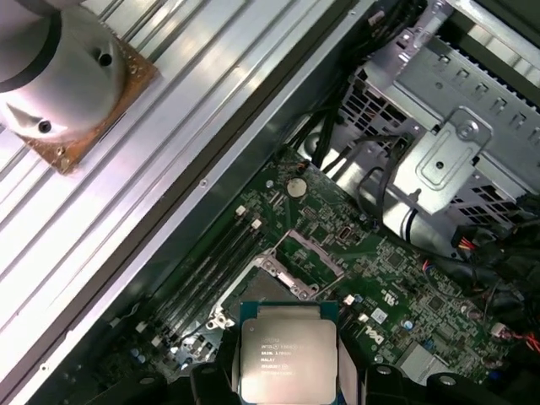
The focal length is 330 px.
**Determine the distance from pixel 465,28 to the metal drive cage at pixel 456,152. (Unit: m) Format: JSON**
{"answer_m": 0.098}

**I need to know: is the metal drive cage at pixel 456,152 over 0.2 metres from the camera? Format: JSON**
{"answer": true}

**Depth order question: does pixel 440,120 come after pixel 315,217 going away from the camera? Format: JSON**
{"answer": false}

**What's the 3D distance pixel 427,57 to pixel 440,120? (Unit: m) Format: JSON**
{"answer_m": 0.053}

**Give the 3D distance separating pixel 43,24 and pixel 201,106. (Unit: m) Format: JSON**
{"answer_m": 0.156}

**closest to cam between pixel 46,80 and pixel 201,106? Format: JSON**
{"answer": "pixel 46,80"}

